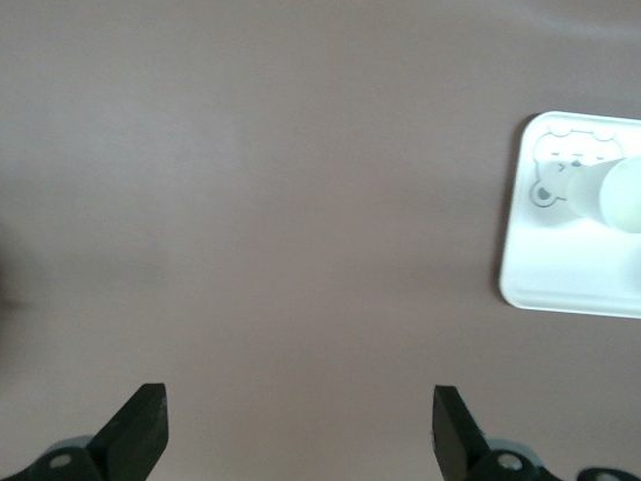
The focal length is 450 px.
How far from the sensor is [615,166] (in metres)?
0.418

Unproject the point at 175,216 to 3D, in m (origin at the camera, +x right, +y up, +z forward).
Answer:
(-0.162, 0.027, 0.509)

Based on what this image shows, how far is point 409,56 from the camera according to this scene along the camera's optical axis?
0.480m

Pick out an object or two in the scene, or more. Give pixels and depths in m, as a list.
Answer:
- bear cup (621, 189): 0.421 m
- tray (517, 245): 0.509 m

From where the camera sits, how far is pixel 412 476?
557 mm

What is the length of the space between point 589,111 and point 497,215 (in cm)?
14.9

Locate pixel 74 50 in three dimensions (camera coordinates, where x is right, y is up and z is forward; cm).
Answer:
(-26.2, 20.2, 48.2)

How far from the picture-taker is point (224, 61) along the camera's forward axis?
0.482m

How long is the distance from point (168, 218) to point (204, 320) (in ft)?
0.406

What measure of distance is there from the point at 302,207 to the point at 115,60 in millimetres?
255

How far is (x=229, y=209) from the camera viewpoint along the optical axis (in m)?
0.507

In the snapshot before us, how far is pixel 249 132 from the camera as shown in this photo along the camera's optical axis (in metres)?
0.494

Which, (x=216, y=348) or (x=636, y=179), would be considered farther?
(x=216, y=348)

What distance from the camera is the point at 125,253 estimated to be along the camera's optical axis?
0.516 metres

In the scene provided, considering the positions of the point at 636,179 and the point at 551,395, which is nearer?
the point at 636,179

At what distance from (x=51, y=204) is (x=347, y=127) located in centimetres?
34.0

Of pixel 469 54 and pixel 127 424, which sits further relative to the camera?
pixel 469 54

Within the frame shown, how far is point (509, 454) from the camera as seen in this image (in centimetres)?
10.4
